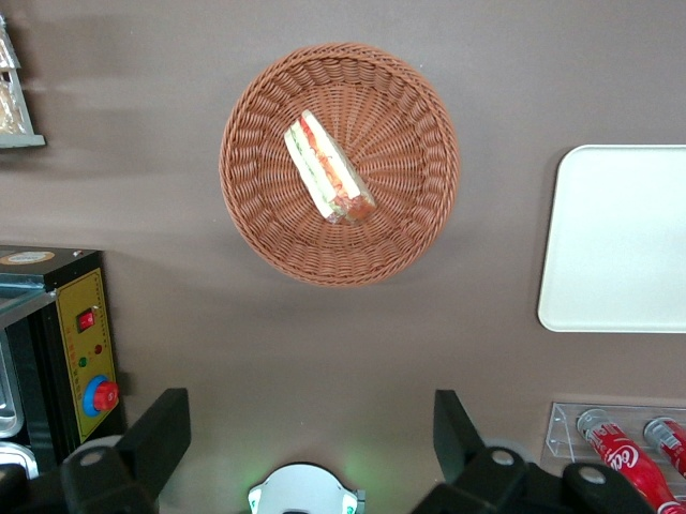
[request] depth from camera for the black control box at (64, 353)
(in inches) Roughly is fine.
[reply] roughly 21 in
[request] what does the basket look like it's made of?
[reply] woven wicker
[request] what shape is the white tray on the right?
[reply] a rectangle with rounded corners
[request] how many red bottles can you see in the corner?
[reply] there are two red bottles.
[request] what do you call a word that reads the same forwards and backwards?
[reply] it's called a palindrome.
